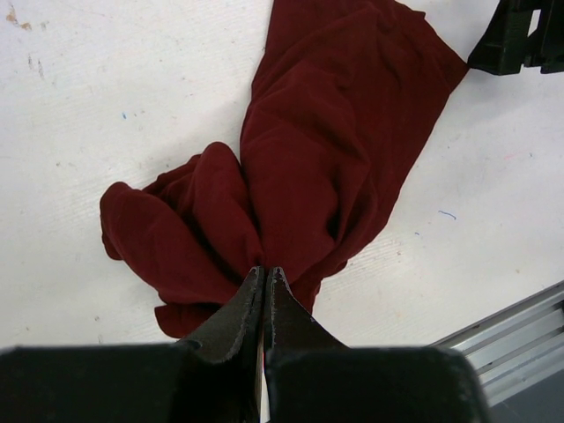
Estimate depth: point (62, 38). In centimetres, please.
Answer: 32.8 cm.
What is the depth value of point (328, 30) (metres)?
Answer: 0.346 m.
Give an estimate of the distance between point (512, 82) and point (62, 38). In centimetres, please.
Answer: 50.0 cm.
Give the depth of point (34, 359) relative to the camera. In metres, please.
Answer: 0.032 m.
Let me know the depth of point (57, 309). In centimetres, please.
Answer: 32.8 cm.
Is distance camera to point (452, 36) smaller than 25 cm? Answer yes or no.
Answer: No.
